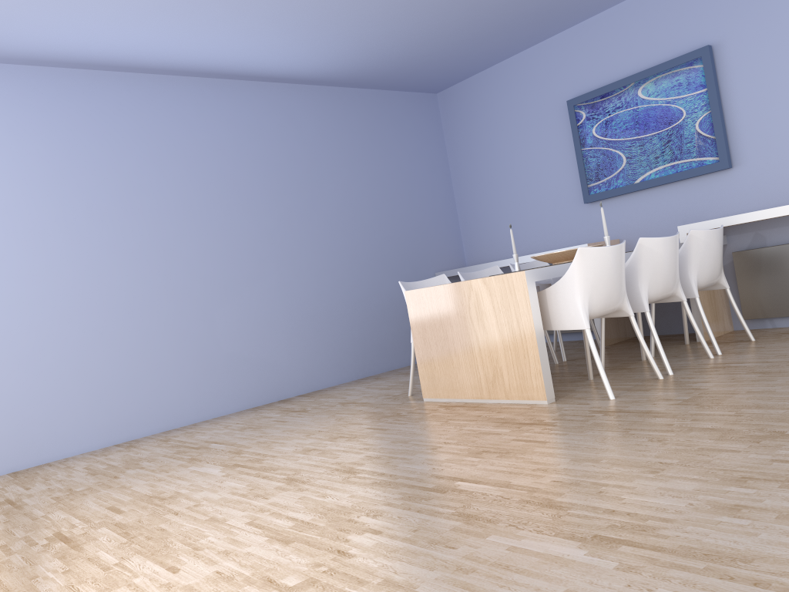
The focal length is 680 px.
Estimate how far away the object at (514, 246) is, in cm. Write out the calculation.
Endpoints: (511, 225), (517, 271)
Actual size ≈ 33.6 cm
Size in pixels = √((517 − 511)² + (271 − 225)²) = 46 px
Distance from the camera = focal length × actual size ÷ size in pixels = 680 × 33.6 ÷ 46 = 496.7 cm
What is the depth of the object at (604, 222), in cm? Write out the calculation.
Endpoints: (599, 201), (609, 246)
Actual size ≈ 28.6 cm
Size in pixels = √((609 − 599)² + (246 − 201)²) = 46 px
Distance from the camera = focal length × actual size ÷ size in pixels = 680 × 28.6 ÷ 46 = 422.8 cm
